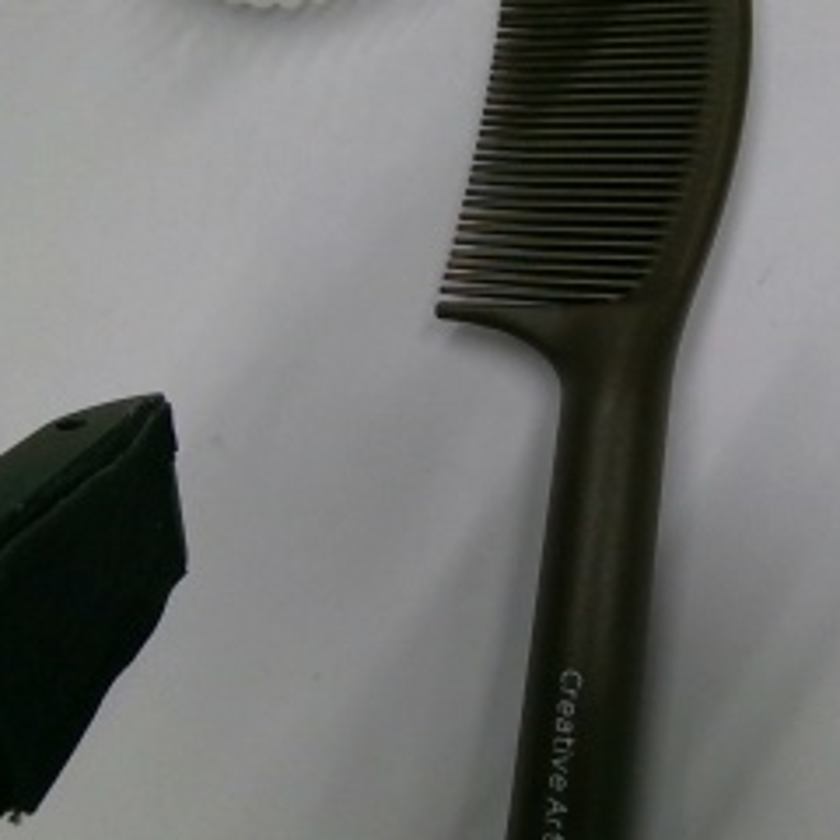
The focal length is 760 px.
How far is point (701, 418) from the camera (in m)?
0.14
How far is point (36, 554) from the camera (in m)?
0.07
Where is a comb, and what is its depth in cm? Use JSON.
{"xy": [610, 124], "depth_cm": 14.9}
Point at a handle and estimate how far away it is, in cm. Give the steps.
Pixel: (586, 673)
Edges: (541, 595), (649, 607)
Size in the image = sqrt((649 - 541)^2 + (607 - 595)^2) = 109 px
Physical size ≈ 1.8 cm
Depth = focal length * physical size / size in the image = 760 * 1.8 / 109 = 12.6 cm
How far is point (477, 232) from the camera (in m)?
0.15
